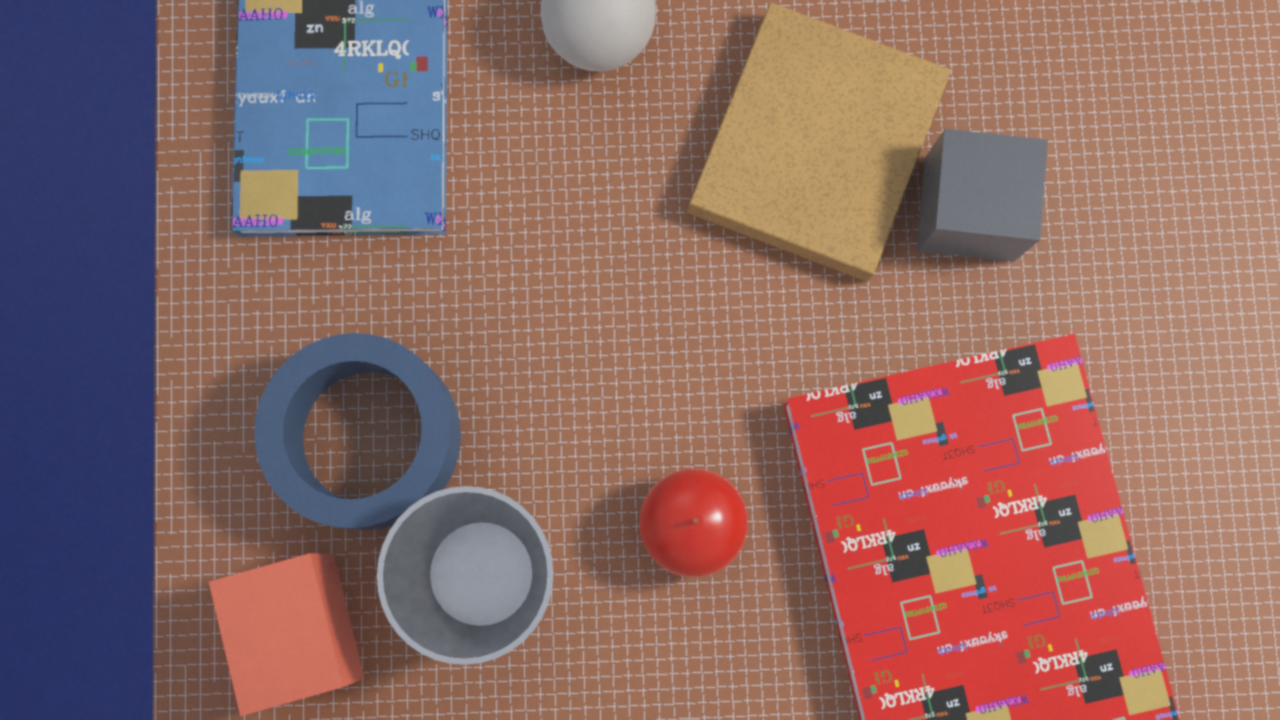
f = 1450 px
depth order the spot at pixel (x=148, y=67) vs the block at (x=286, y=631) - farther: the spot at pixel (x=148, y=67)
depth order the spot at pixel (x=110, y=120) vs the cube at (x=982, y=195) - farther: the spot at pixel (x=110, y=120)
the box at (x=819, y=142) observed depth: 83.9 cm
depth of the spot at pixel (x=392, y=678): 82.0 cm
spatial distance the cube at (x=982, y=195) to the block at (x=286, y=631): 44.4 cm
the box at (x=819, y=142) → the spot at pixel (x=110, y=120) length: 108.0 cm
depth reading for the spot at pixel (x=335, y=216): 84.1 cm
